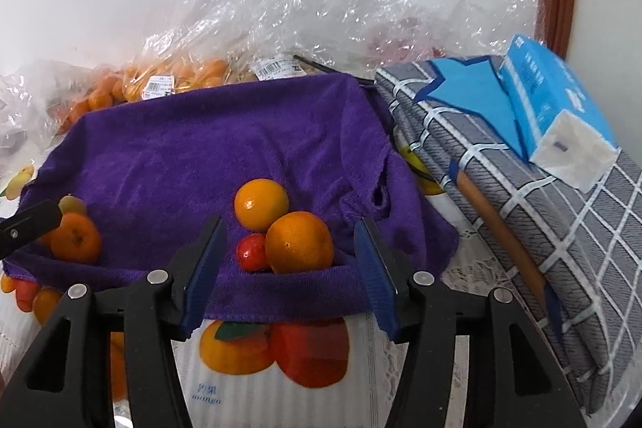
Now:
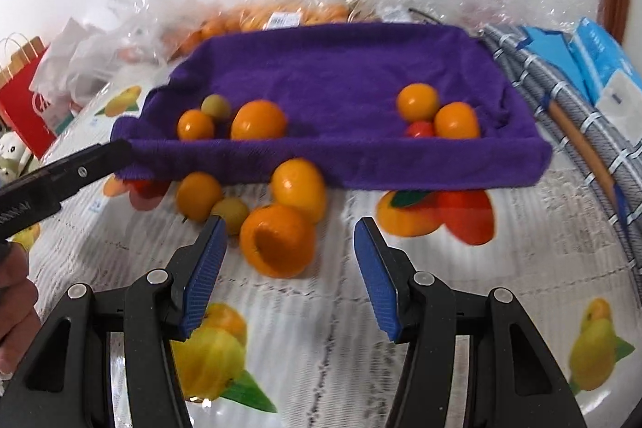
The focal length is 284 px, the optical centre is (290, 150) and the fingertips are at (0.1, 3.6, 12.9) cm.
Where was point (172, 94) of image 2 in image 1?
[39, 190]
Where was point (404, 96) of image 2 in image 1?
[241, 198]
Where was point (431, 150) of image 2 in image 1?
[247, 289]
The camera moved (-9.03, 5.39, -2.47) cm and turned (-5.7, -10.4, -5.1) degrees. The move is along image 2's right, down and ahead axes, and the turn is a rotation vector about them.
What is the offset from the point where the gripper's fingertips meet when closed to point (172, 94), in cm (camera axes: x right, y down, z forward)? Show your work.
Match in image 1: (39, 190)
Lens distortion: too large to triangulate
Estimated depth ≈ 26.9 cm
Right of the camera ≈ -12.2 cm
Down from the camera ≈ -5.8 cm
Offset = (right, down, depth) − fingertips = (-12.2, -5.8, 26.9) − (0.1, 3.6, 12.9) = (-12.3, -9.4, 14.0) cm
If I closed now, would that point be between the fingertips? no
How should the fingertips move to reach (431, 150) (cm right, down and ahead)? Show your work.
Match in image 1: (247, 289)
Lens distortion: too large to triangulate
Estimated depth ≈ 15.9 cm
Right of the camera ≈ 8.6 cm
Down from the camera ≈ 0.0 cm
Offset = (right, down, depth) − fingertips = (8.6, 0.0, 15.9) − (0.1, 3.6, 12.9) = (8.5, -3.6, 3.0) cm
If I closed now, would that point be between the fingertips? no
